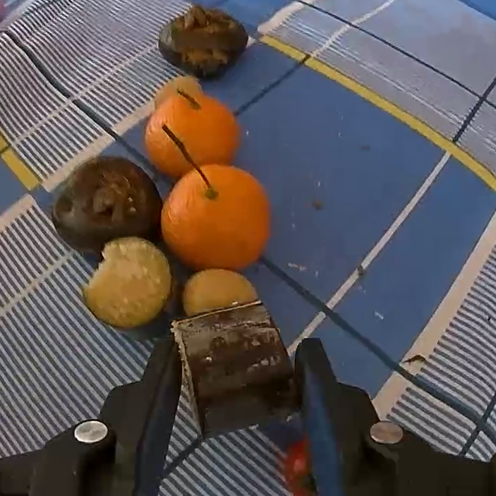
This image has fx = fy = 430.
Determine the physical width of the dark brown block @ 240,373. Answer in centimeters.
~2.7 centimeters.
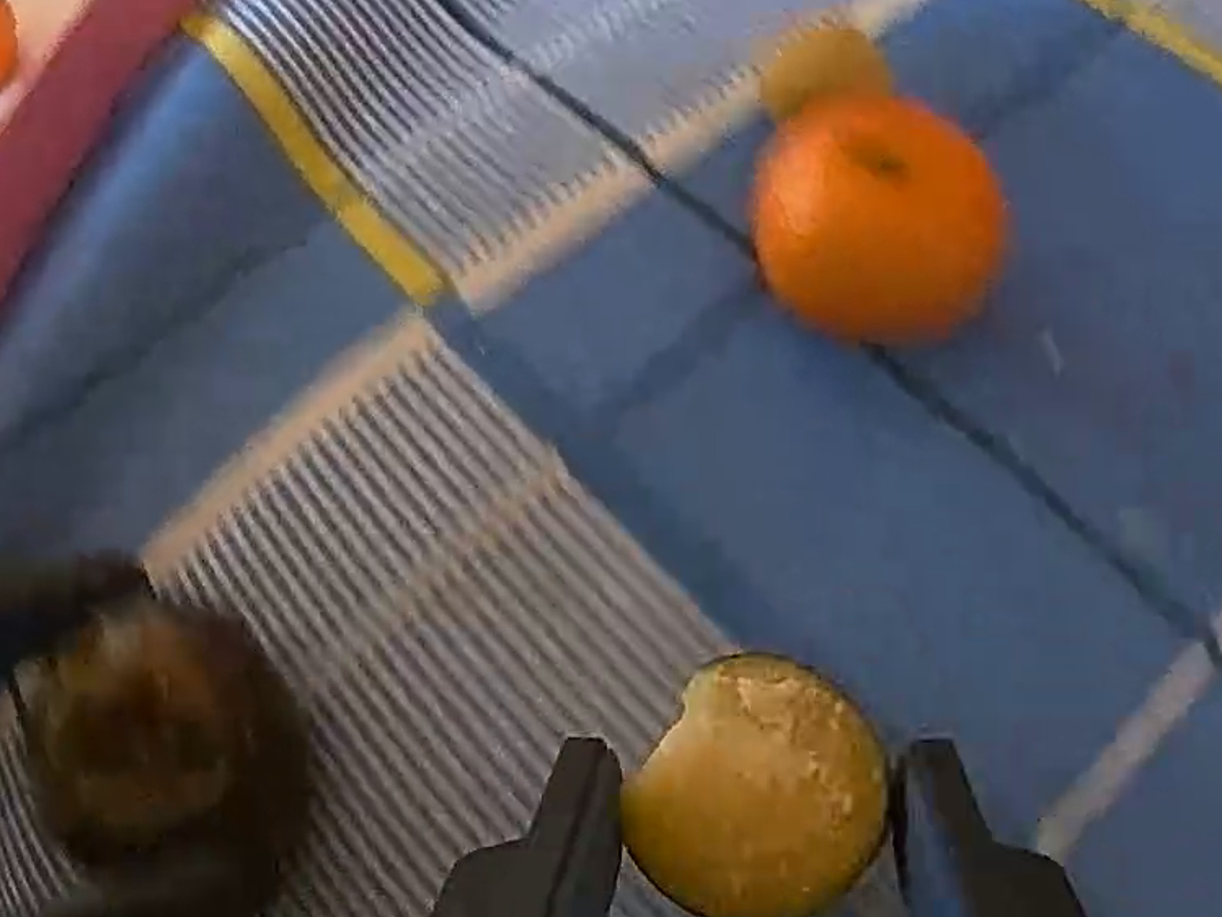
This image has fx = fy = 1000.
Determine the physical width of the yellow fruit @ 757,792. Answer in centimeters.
~2.9 centimeters.
